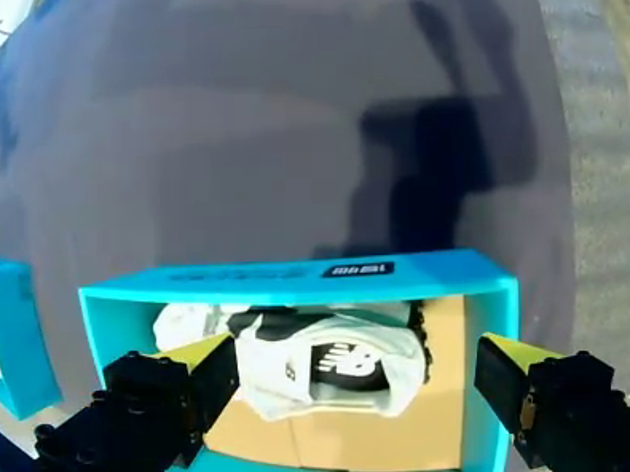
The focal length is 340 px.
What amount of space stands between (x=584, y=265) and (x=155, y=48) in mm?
614

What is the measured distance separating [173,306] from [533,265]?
37.8cm

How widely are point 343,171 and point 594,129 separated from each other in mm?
293

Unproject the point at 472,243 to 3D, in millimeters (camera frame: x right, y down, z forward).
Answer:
(157, 9, 312)

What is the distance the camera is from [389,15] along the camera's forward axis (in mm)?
310

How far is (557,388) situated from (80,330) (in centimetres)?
63.7

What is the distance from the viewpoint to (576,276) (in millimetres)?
286

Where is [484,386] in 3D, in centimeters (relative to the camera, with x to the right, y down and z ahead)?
(5.9, 5.6, 10.2)

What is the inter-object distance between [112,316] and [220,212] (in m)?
0.171

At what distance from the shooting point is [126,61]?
0.401m

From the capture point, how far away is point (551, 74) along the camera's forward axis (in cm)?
27.3

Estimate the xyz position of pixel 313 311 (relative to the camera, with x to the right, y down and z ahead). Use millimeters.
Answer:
(-2, 68, 297)

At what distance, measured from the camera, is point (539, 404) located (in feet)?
0.209

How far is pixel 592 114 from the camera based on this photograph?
0.266m

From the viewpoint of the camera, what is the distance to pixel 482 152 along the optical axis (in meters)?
0.302

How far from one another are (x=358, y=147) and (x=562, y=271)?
0.851 feet

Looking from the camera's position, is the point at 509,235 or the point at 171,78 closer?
the point at 509,235

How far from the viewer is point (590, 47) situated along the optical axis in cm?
25.4

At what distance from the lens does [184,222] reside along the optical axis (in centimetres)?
38.9

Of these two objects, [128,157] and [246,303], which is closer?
[246,303]

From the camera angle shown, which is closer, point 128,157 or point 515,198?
point 515,198
